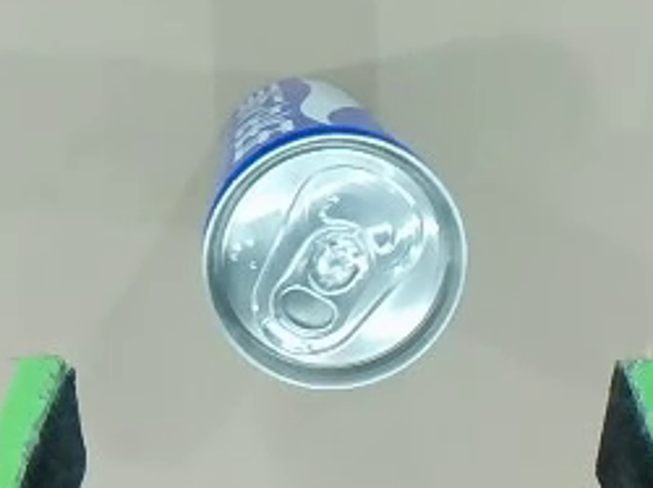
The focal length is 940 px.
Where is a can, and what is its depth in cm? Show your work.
Position in the image: (333, 241)
Opposite edges: (210, 212), (464, 264)
Span in the image = √((464 - 210)² + (264 - 212)²) = 259 px
Actual span ≈ 5.1 cm
Depth = focal length × actual span / span in the image = 940 × 5.1 / 259 = 18.5 cm
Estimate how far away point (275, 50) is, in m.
0.303
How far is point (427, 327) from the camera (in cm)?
18.8
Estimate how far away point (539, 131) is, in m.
0.317
